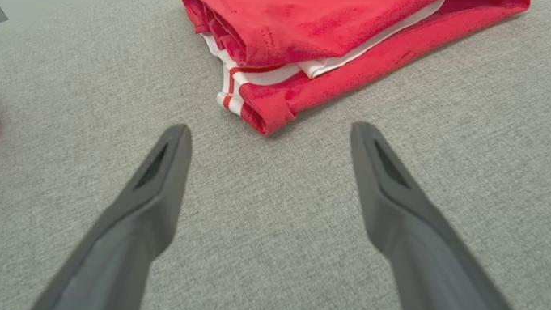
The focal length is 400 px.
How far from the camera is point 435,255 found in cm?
7.6

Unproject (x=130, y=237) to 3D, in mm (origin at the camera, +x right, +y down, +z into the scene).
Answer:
(-27, 15, 76)

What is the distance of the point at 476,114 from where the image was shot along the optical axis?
0.215 meters

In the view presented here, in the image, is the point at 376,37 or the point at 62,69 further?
the point at 62,69

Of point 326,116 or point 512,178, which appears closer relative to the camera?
point 512,178

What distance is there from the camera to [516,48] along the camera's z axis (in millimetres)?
242

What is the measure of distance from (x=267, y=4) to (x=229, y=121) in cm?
7.7

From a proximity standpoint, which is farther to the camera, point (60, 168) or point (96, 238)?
point (60, 168)

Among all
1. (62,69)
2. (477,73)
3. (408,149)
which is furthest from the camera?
(62,69)

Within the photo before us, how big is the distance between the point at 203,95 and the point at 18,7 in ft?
2.032

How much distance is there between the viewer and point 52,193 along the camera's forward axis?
8.41 inches

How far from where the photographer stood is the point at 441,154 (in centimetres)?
20.3

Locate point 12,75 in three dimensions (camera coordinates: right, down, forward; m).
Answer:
(-0.204, -0.061, 0.294)

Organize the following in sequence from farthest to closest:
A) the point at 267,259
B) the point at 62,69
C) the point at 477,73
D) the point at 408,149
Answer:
the point at 62,69, the point at 477,73, the point at 408,149, the point at 267,259

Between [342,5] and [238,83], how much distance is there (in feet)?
0.289

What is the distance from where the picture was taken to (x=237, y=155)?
21.5 centimetres

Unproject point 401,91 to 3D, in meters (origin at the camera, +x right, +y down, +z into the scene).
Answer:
(0.071, -0.037, 0.230)

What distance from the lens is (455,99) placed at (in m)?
0.222

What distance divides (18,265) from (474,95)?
0.248m

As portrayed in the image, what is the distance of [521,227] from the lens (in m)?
0.180

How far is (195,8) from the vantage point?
273 millimetres

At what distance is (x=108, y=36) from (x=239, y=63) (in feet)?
0.525

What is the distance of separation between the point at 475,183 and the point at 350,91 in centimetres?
8.1
